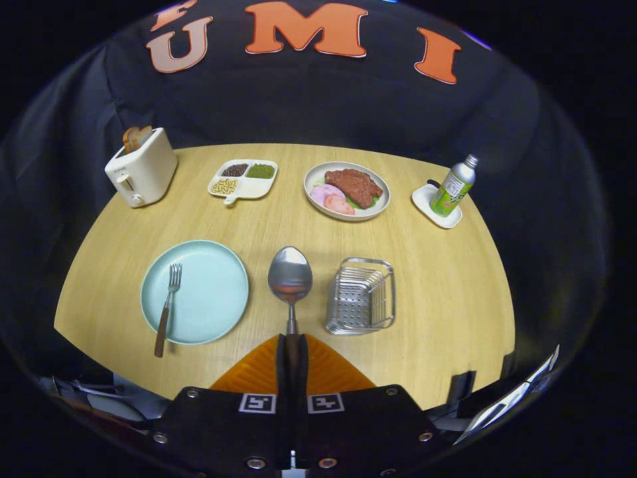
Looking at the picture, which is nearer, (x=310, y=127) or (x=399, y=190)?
(x=399, y=190)

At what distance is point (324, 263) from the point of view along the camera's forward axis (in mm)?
375

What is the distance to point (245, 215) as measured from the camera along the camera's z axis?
1.404 ft

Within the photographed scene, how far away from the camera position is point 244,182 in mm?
469

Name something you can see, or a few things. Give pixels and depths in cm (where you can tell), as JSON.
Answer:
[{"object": "pale blue plate", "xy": [214, 292], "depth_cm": 31.1}, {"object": "tabletop", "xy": [446, 279], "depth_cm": 37.1}, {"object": "spoon", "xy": [290, 282]}, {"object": "wire cutlery holder", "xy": [361, 295]}, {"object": "fork", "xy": [165, 313], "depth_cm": 24.7}]

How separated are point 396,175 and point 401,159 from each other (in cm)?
12.5

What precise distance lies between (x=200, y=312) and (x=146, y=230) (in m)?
0.27

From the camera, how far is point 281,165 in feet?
1.79

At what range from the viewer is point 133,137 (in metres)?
0.31

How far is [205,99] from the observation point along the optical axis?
19.87 inches

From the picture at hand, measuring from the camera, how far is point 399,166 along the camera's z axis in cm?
59.7

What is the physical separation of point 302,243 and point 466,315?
363 millimetres

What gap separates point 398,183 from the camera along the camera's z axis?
538 mm

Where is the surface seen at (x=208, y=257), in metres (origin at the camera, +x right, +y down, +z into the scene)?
(-0.192, 0.037, 0.346)

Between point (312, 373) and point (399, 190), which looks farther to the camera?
point (399, 190)

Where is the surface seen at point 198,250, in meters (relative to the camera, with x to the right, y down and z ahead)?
(-0.215, 0.023, 0.348)

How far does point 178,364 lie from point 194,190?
1.467 ft

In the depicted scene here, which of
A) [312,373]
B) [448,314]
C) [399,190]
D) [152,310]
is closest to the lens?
[312,373]
